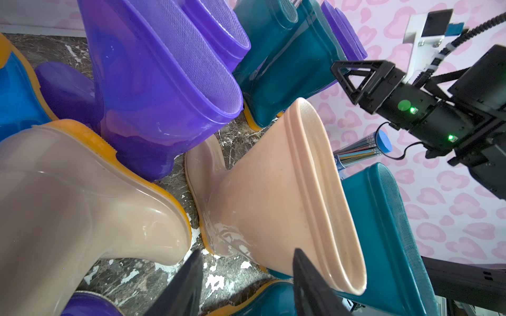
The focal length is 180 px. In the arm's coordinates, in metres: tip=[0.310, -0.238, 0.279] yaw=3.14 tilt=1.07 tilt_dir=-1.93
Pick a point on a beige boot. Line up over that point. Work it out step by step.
Beige boot: at (273, 206)
Going straight down, the gripper lands at: (166, 259)
Offset right in the picture ≈ 0.063 m
Offset up in the picture ≈ 0.044 m
Picture right, in the arm's axes = (cos(yaw), sin(yaw)) = (cos(3.14), sin(3.14)) = (-1.000, 0.002)
Picture up, in the arm's axes = (-sin(yaw), cos(yaw)) = (-0.002, -1.000)
Move = offset right × picture right + offset up × picture up = 0.063 × (-1.000, 0.002) + 0.044 × (-0.002, -1.000) = (-0.063, -0.044) m
Target = tip + move = (0.310, -0.238) + (-0.063, -0.044) = (0.247, -0.282) m
Length of the move = √((-0.063)² + (-0.044)²) = 0.077 m
Lined up already (within 0.02 m)? 0.077 ≥ 0.02, so no
